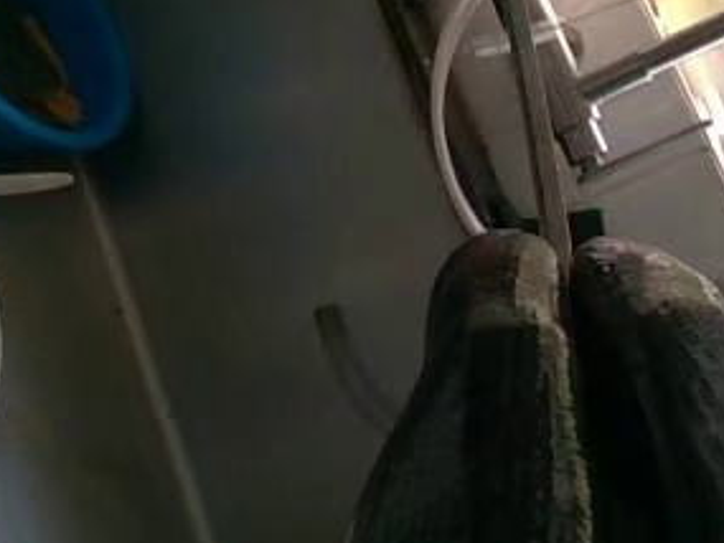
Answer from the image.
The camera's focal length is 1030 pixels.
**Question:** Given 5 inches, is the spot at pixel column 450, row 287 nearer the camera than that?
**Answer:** Yes

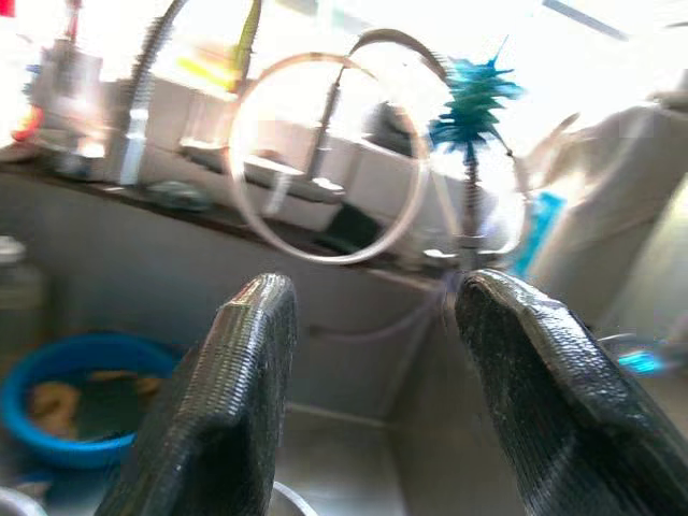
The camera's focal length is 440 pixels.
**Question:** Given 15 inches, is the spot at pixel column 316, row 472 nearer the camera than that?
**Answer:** No

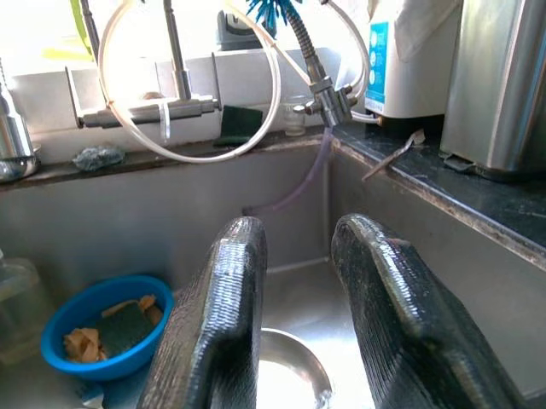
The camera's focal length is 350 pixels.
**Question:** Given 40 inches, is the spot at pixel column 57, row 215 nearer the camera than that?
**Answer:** Yes

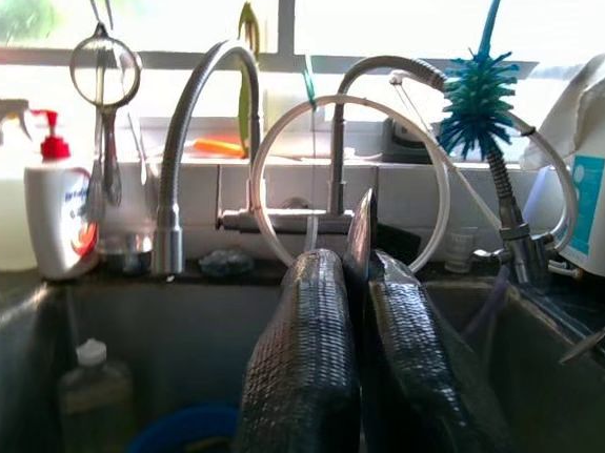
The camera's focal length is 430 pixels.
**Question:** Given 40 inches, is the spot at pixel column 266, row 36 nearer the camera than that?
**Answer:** Yes

